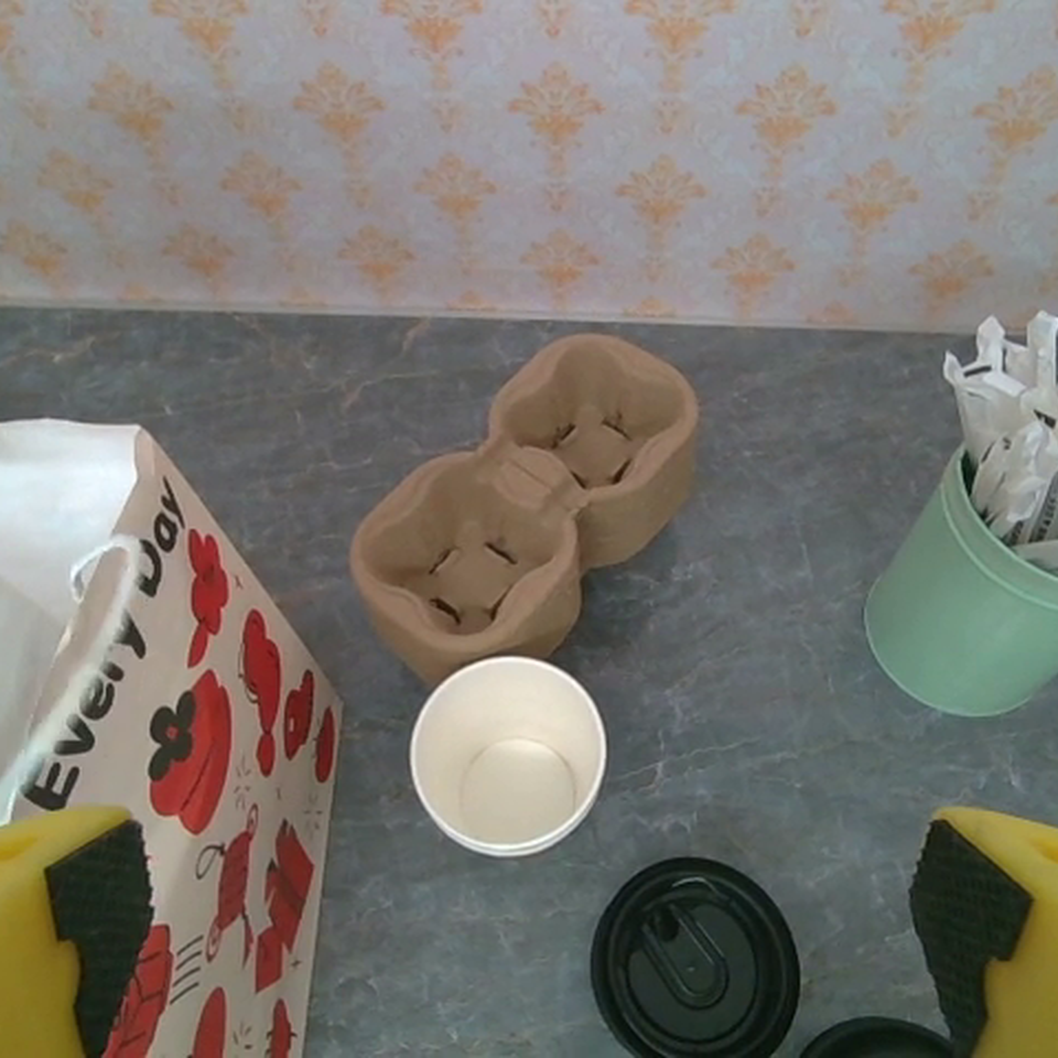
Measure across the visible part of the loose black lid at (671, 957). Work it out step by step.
Actual size ≈ 9.1 cm
Endpoints: (594, 957), (794, 957)
Size in the image = 794 - 594 = 200 px
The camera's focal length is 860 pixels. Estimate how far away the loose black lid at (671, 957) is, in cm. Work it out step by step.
Distance from the camera = focal length · actual size / size in the image = 860 · 9.1 / 200 = 39.1 cm
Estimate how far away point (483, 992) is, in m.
0.429
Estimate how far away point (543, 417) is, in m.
0.506
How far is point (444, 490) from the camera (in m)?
0.470
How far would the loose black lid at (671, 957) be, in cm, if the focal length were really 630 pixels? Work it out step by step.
Distance from the camera = focal length · actual size / size in the image = 630 · 9.1 / 200 = 28.7 cm
